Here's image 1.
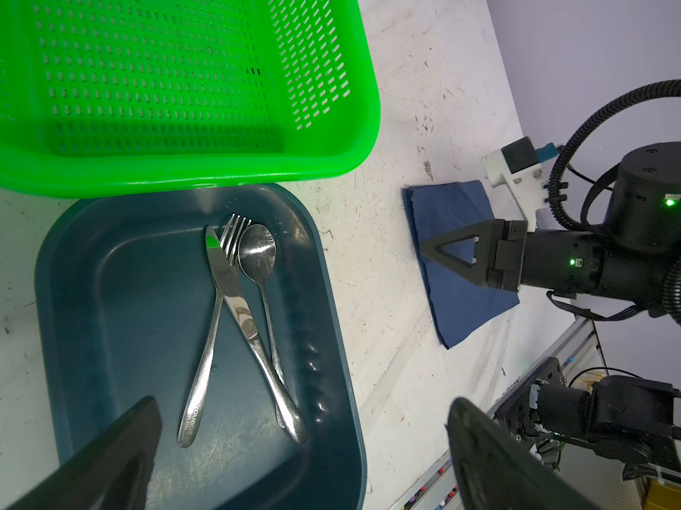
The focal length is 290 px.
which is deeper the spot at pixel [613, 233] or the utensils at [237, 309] The spot at pixel [613, 233] is farther.
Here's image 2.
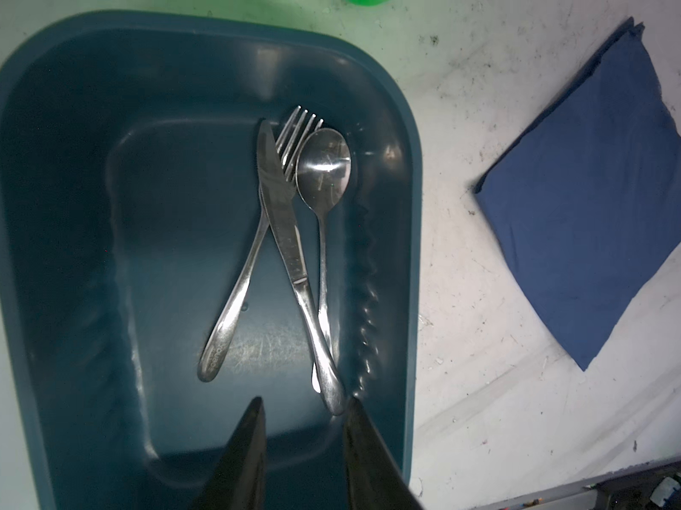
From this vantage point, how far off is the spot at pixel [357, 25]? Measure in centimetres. The camera is 18.1 cm from the spot at pixel [357, 25].
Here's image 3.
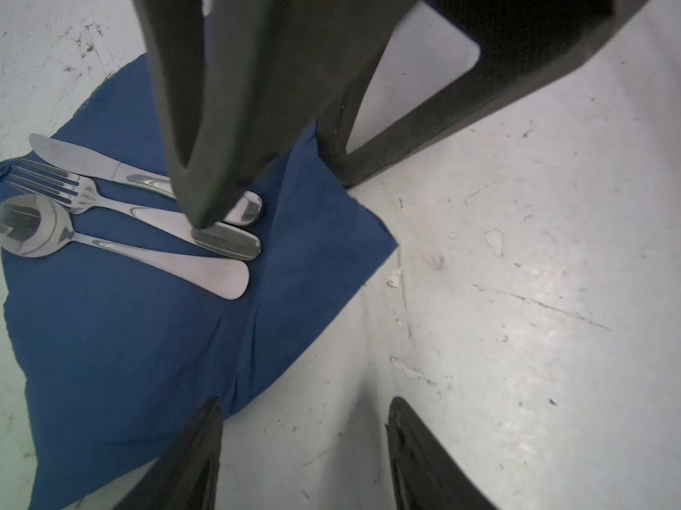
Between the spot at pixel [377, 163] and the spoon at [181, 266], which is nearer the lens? I'd say the spot at pixel [377, 163].
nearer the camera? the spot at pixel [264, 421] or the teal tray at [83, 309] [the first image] The teal tray at [83, 309] is closest.
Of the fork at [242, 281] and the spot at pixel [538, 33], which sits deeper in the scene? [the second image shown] The spot at pixel [538, 33].
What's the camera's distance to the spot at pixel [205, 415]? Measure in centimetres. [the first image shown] About 20.9 cm.
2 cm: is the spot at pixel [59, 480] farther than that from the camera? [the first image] Yes.
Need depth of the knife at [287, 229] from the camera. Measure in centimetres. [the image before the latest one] Close to 18.0 cm.
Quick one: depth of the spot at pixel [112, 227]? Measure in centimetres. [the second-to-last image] 14.2 cm or so.
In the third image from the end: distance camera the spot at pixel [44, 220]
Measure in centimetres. 16.9 cm, roughly.
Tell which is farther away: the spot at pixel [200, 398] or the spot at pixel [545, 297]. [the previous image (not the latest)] It's the spot at pixel [545, 297].
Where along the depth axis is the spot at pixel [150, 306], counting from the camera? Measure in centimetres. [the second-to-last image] I'd say 15.8 cm.
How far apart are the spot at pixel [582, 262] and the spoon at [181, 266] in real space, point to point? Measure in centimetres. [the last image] Estimated: 16.7 cm.
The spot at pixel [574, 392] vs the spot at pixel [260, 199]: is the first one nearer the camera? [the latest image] Yes.
